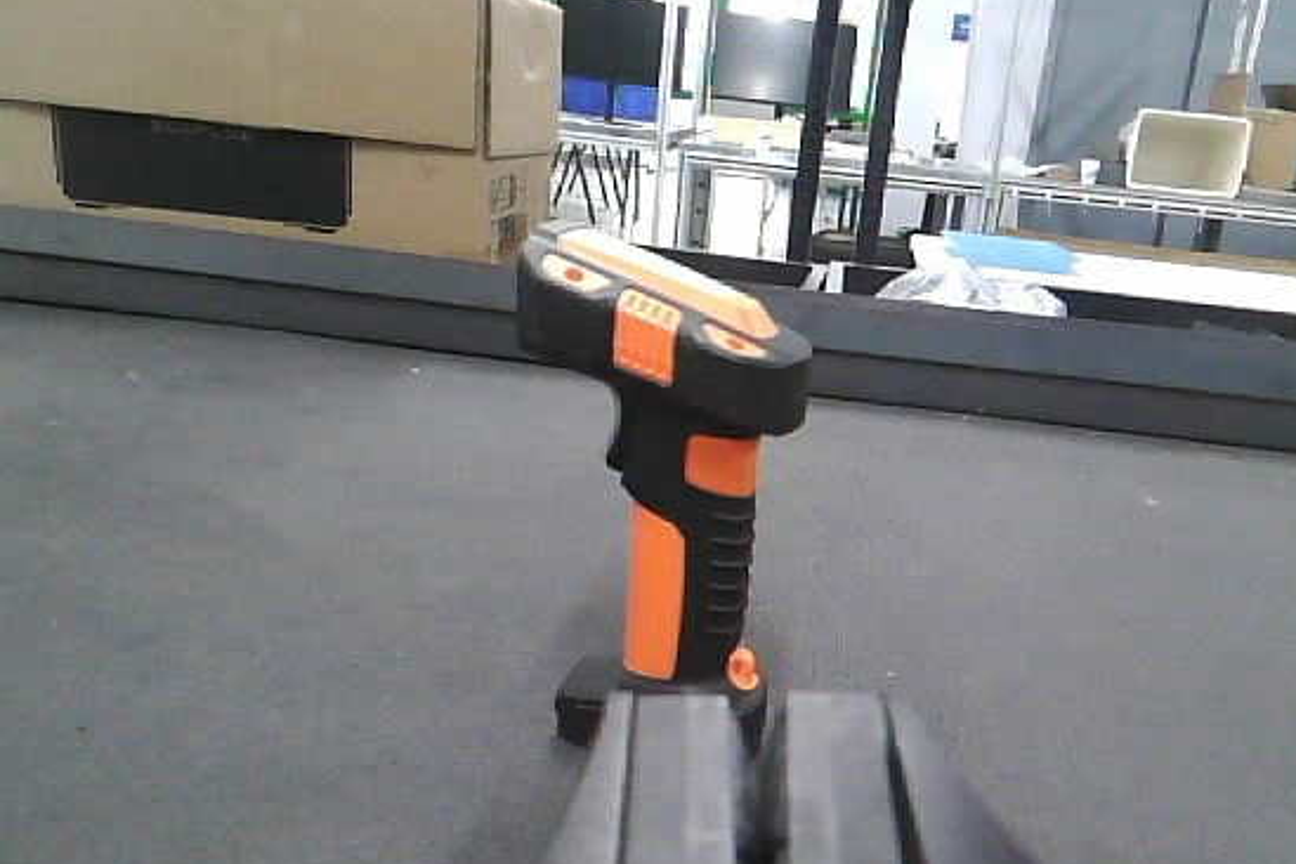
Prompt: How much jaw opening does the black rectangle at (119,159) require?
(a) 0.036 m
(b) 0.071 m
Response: b

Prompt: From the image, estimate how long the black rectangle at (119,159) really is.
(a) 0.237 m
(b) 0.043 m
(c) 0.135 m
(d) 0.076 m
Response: a

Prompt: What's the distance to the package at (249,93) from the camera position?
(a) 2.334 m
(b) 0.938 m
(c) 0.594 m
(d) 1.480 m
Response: b

